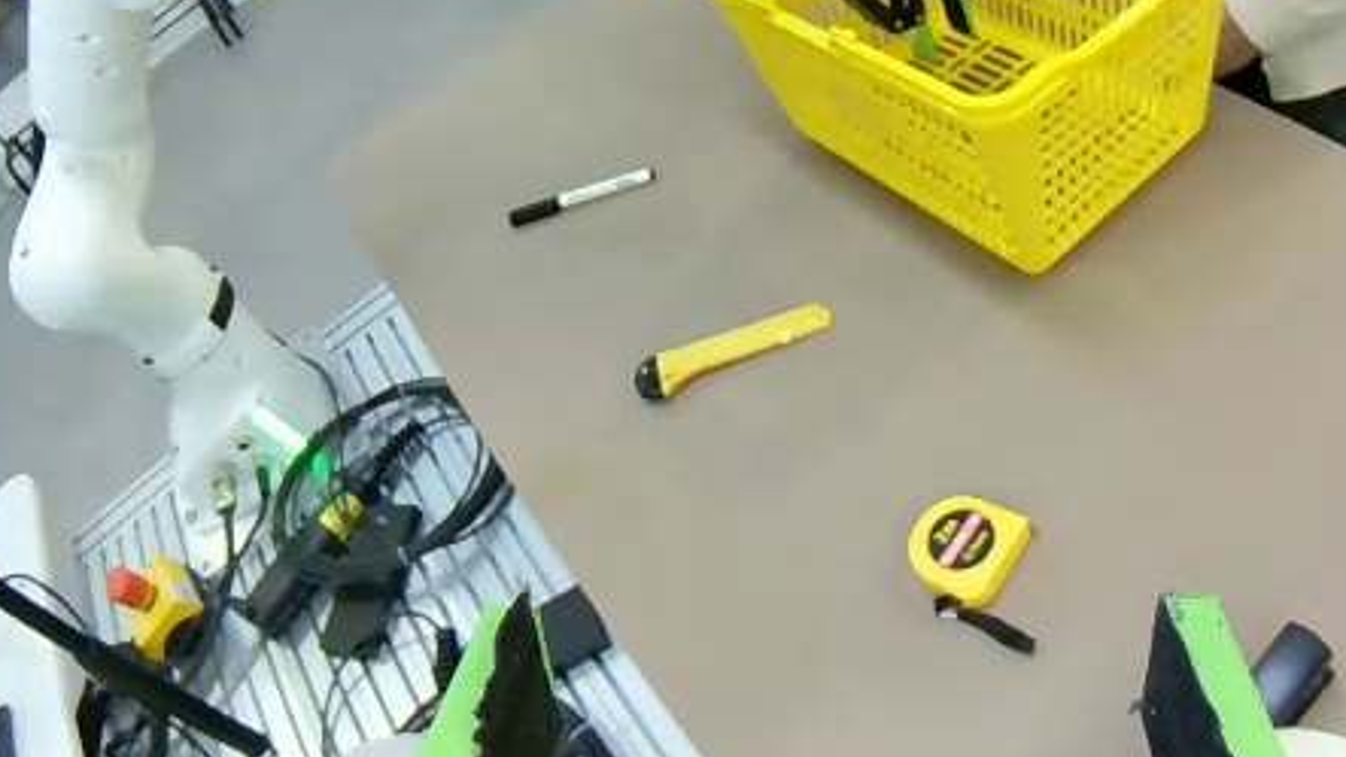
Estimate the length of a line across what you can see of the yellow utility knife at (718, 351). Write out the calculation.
Actual size ~ 14.1 cm
Opposite edges: (636, 387), (820, 308)
Size in pixels = sqrt((820 - 636)**2 + (387 - 308)**2) = 200 px
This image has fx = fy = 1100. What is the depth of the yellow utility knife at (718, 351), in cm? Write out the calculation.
Distance = focal length * actual size / size in pixels = 1100 * 14.1 / 200 = 77.5 cm
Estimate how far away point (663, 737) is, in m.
0.745
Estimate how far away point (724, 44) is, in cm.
104.5
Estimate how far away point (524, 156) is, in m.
1.017
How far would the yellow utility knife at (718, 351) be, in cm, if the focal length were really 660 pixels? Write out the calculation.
Distance = focal length * actual size / size in pixels = 660 * 14.1 / 200 = 46.5 cm
